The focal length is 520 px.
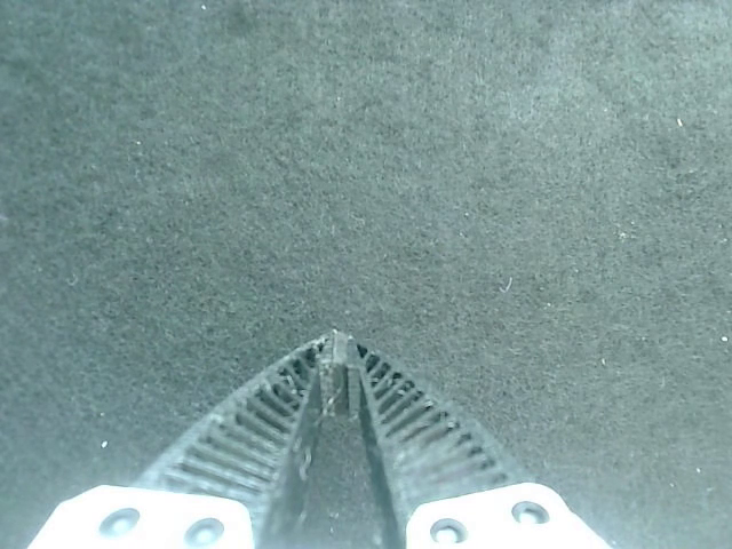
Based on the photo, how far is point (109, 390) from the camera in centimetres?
13.6

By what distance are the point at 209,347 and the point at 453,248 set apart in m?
0.070

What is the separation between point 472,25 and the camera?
5.92 inches

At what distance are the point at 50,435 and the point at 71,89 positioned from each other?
0.308 feet

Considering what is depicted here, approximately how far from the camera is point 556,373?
137 mm

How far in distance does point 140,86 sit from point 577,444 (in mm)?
153

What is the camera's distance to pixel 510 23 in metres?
0.151

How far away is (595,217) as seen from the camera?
143mm

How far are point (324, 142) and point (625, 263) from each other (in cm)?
8.9

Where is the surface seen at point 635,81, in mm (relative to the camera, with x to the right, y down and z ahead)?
(78, -53, 149)

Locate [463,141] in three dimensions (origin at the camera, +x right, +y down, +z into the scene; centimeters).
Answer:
(2.9, -3.5, 14.6)

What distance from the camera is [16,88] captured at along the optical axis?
14.7 centimetres

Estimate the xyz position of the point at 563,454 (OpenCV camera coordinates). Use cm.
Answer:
(5.2, 4.8, 13.5)

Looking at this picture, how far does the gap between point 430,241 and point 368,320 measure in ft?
0.090

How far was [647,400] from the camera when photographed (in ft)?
0.449

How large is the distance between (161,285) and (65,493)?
0.057 meters

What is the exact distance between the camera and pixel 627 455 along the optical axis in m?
0.135

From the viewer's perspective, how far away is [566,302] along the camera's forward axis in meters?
0.140
